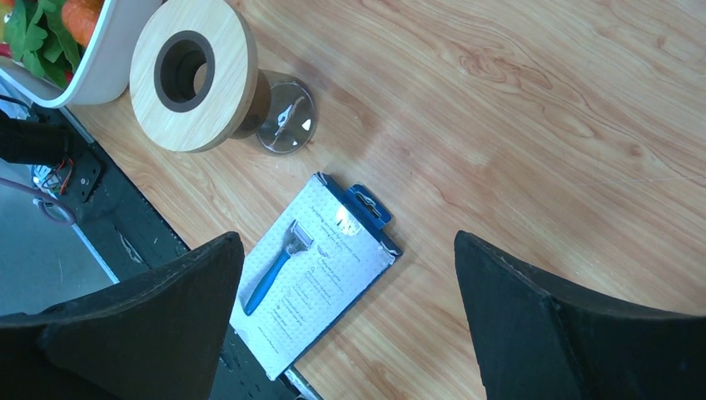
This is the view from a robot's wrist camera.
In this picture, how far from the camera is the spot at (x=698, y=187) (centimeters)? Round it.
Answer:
Somewhere near 26 centimeters.
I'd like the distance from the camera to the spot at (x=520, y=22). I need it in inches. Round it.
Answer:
Depth: 12 inches.
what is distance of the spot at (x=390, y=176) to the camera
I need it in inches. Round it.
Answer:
The spot at (x=390, y=176) sits about 14 inches away.
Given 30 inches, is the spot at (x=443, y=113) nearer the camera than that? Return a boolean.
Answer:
True
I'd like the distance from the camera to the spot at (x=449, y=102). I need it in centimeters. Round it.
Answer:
Depth: 33 centimeters.
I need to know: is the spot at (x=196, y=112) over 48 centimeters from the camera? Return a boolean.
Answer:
False
